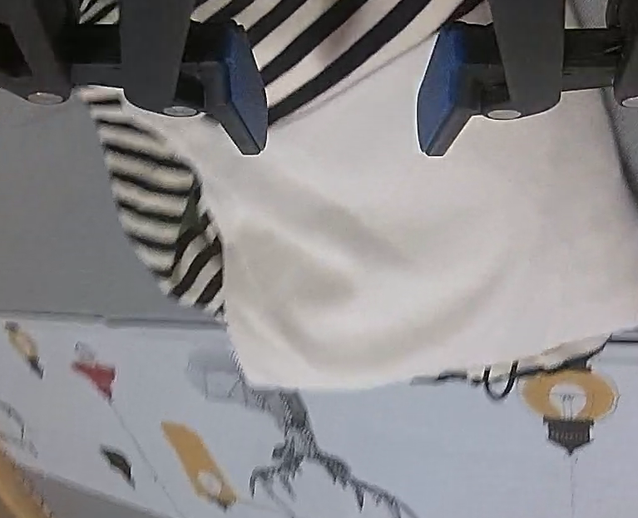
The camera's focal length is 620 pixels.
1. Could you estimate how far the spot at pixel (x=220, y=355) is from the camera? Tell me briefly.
Estimated at 47.0 cm.
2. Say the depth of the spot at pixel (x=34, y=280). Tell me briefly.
55.6 cm.
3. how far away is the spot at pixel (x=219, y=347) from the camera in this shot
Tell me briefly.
Approximately 46.6 cm.
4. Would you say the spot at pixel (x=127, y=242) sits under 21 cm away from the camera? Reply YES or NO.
NO
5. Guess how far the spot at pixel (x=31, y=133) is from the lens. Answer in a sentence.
I'd estimate 43.9 cm.
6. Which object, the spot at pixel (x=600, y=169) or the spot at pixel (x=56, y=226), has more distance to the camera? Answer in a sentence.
I think the spot at pixel (x=56, y=226).
